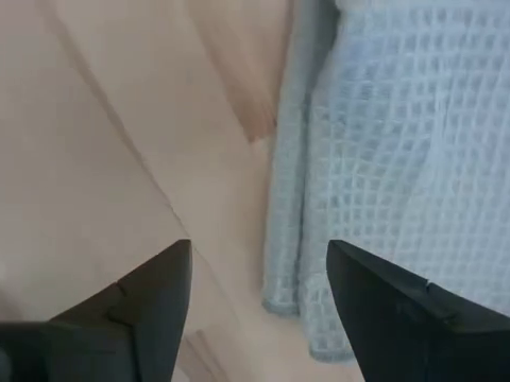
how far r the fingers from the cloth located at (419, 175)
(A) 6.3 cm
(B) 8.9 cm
B
